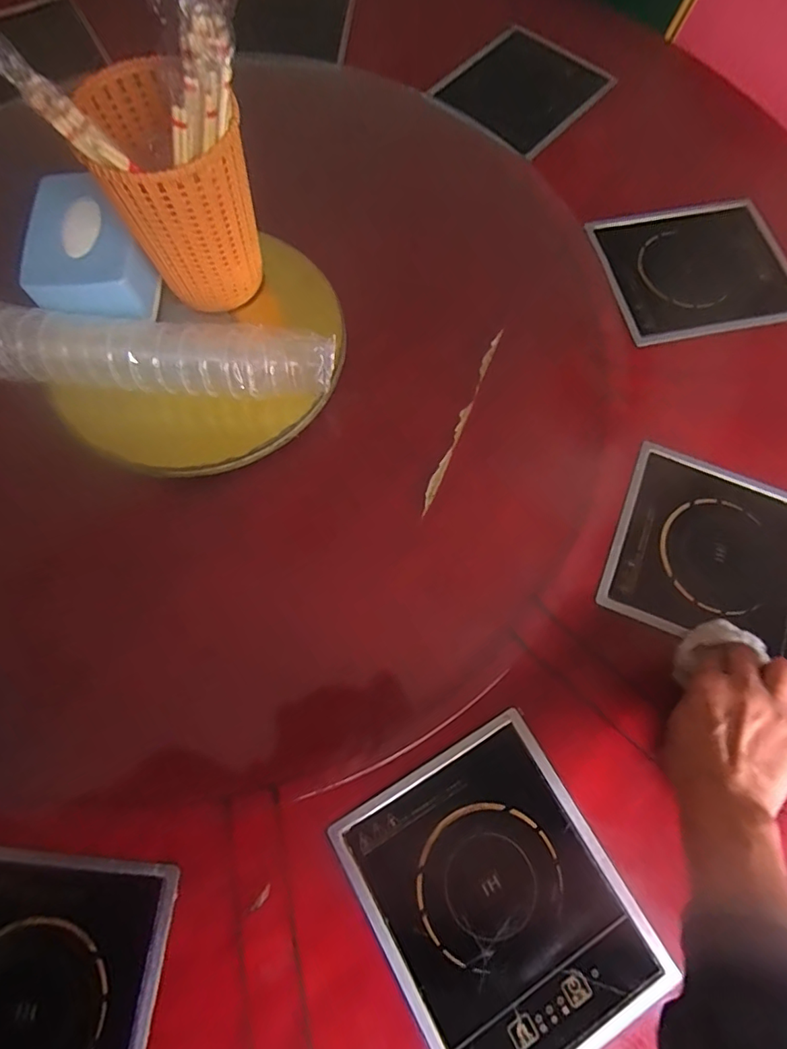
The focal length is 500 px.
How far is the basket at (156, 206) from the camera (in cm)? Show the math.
Endpoints: (157, 56), (198, 312)
Real size ≈ 24.9 cm
Size in the image = √((198 - 157)² + (312 - 56)²) = 259 px
Distance = focal length · real size / size in the image = 500 · 24.9 / 259 = 48.1 cm
